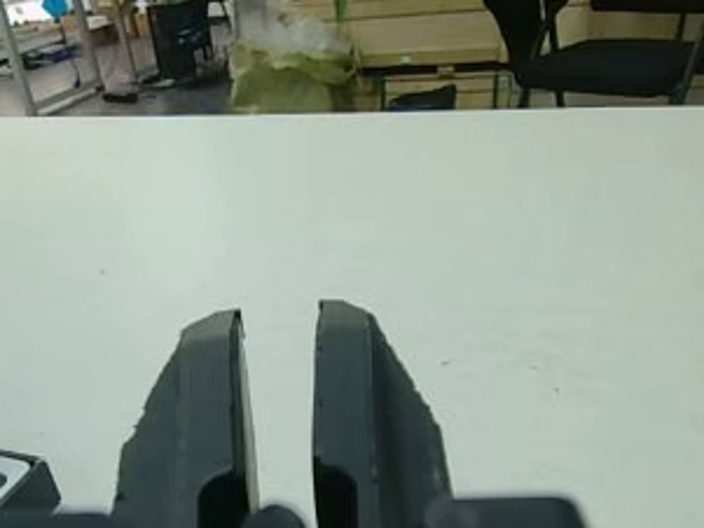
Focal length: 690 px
true distance the spot at (384, 267) to the spot at (520, 12): 2.104 m
the spot at (520, 12) camera depth: 2.316 m
lens-to-spot at (508, 374) distance: 0.311 m
camera range to the spot at (206, 197): 0.570 m
the spot at (136, 17) depth value: 4.231 m
3D dist the spot at (508, 374) to the spot at (206, 197): 0.337 m
the spot at (433, 10) z distance from camera: 2.641 m
